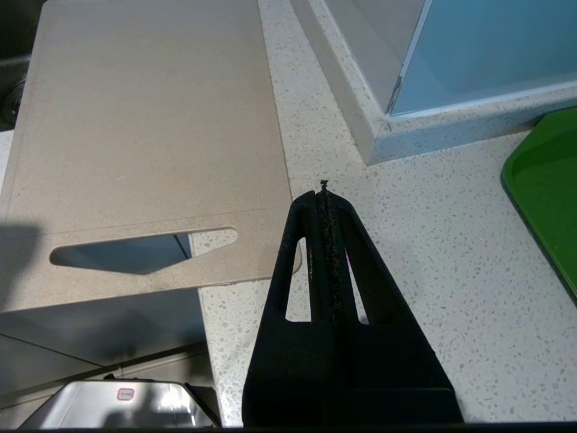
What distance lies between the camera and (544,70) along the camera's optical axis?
333mm

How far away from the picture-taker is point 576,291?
0.999ft

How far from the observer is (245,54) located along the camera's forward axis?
1.378 ft

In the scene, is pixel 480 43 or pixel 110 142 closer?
pixel 480 43

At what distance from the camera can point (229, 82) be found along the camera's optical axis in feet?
1.313

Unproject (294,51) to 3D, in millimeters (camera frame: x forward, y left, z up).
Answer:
(427, -6, 181)

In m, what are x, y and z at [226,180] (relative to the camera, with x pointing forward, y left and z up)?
(0.345, 0.055, 0.032)

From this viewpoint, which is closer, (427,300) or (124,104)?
(427,300)

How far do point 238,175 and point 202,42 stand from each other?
0.594 ft

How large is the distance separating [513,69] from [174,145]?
300 mm

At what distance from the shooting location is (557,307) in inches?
12.12

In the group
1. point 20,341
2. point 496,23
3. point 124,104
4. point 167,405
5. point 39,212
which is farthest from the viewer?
point 167,405

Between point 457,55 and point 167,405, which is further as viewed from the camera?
point 167,405

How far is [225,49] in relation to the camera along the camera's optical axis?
423 mm

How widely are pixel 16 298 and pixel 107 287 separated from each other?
6.9cm

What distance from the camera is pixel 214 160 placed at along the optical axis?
13.95 inches

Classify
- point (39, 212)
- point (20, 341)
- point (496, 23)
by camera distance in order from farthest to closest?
point (20, 341)
point (39, 212)
point (496, 23)

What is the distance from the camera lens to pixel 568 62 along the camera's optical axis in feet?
1.100

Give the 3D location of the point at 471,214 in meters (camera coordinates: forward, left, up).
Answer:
(0.342, -0.161, 0.001)

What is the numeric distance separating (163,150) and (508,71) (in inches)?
12.06

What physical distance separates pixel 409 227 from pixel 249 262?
13.9 cm

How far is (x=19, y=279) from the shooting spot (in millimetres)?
300
